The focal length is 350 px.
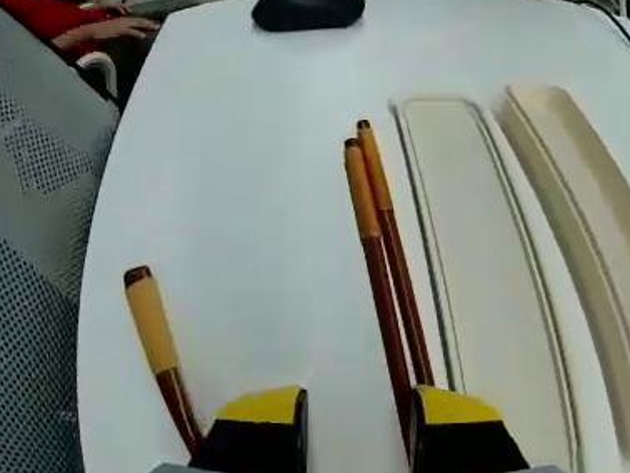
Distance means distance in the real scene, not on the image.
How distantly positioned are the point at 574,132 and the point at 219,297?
22.2 centimetres

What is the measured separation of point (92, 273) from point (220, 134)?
4.46 inches

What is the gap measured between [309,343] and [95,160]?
194 millimetres

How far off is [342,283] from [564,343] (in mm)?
108

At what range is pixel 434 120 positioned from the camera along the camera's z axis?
199 mm

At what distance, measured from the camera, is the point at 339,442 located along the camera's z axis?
0.120m

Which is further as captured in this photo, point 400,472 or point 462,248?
point 462,248

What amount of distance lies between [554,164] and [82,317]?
26.8cm

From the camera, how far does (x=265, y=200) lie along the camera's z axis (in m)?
0.179

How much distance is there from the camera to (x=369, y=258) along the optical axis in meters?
0.158

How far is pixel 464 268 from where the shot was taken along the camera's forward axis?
0.151m

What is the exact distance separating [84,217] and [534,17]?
1.545 feet

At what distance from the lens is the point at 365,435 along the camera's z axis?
0.121 m

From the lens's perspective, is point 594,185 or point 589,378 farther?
point 594,185

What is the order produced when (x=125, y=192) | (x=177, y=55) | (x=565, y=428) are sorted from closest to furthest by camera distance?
(x=565, y=428)
(x=125, y=192)
(x=177, y=55)

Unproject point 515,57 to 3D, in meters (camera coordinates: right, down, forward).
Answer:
(0.168, -0.155, 0.237)

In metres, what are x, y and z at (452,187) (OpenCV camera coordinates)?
(0.072, -0.026, 0.173)

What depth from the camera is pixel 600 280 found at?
4.96 inches

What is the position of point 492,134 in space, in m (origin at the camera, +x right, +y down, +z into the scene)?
(0.108, -0.064, 0.191)

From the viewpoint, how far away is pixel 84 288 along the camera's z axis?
0.162 meters

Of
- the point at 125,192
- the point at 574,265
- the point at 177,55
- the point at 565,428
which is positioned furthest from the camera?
the point at 177,55

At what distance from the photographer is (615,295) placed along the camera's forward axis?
0.119 m

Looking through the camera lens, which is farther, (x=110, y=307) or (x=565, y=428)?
(x=110, y=307)
